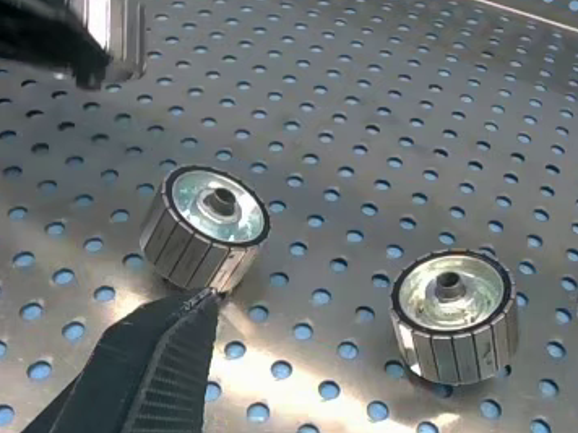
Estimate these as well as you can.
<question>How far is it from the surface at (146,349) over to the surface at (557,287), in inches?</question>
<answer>The straight-line distance between the surface at (146,349) and the surface at (557,287) is 8.1 inches.</answer>
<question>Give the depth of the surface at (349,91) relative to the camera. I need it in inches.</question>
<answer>The distance between the camera and the surface at (349,91) comes out to 12.5 inches.</answer>
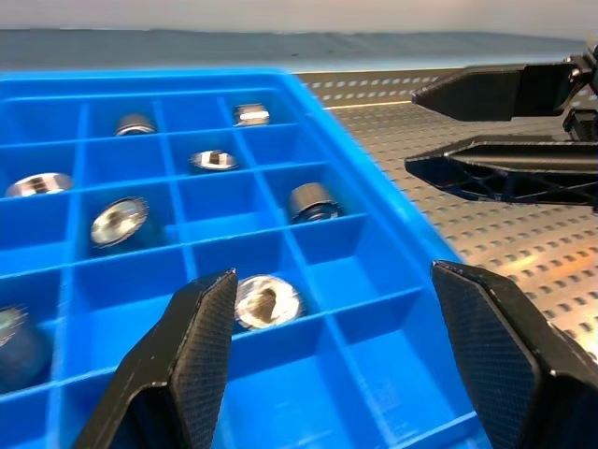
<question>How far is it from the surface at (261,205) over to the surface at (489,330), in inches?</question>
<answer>The straight-line distance between the surface at (261,205) and the surface at (489,330) is 7.1 inches.</answer>
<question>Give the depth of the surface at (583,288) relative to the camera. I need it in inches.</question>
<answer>The distance between the camera and the surface at (583,288) comes out to 10.2 inches.</answer>
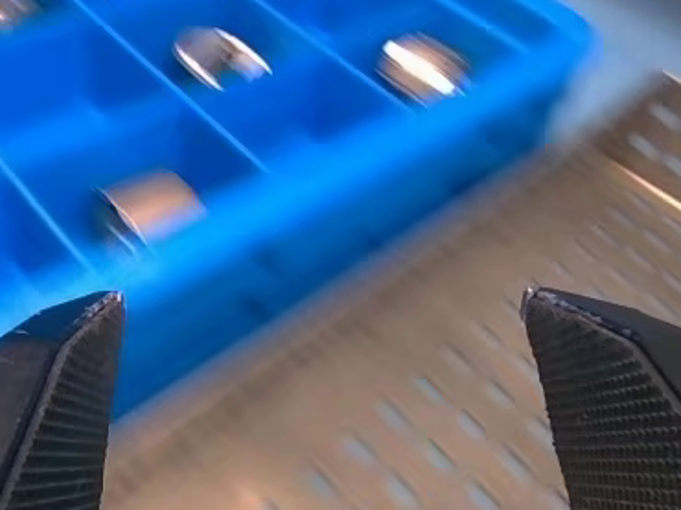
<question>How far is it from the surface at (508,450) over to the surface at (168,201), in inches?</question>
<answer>The straight-line distance between the surface at (508,450) and the surface at (168,201) is 4.7 inches.</answer>
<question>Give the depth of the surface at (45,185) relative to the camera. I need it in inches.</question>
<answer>The distance between the camera and the surface at (45,185) comes out to 7.5 inches.</answer>
